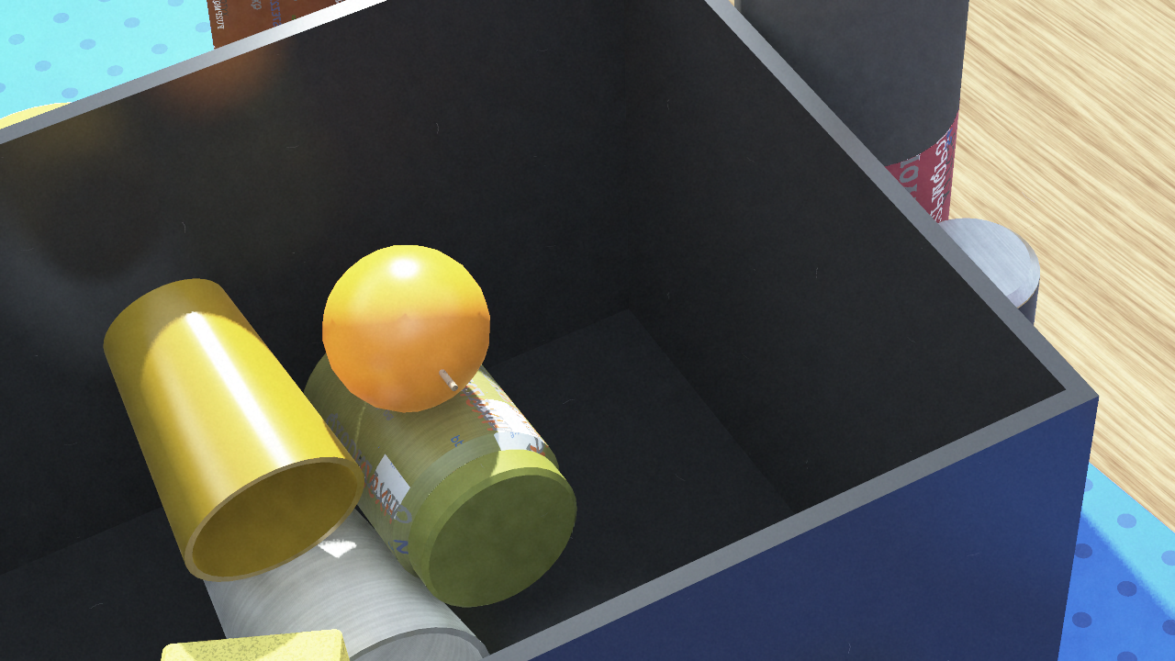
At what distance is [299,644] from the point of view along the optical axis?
39.84 inches

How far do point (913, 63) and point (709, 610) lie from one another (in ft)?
0.87

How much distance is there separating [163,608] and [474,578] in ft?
0.52

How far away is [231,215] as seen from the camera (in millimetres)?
1110

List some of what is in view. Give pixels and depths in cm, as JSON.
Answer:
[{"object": "cup", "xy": [227, 434], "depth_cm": 102.4}]

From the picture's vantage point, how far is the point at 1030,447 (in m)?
0.94

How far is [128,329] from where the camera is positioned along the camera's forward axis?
106.0 centimetres

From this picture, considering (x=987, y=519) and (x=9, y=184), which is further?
(x=9, y=184)

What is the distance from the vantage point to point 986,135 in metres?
2.59

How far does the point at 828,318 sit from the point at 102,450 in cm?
29.5

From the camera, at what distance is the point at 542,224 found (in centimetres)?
120.4

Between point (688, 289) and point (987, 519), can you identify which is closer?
point (987, 519)

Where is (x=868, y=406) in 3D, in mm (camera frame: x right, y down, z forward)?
(104, 28, 1082)

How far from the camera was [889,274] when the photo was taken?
1024 mm

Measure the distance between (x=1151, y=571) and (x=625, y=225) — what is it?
260 millimetres

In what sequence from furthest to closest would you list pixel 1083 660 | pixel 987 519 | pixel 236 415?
pixel 1083 660, pixel 236 415, pixel 987 519

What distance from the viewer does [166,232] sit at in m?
1.10

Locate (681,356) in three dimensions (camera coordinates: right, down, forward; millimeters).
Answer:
(40, 11, 1234)
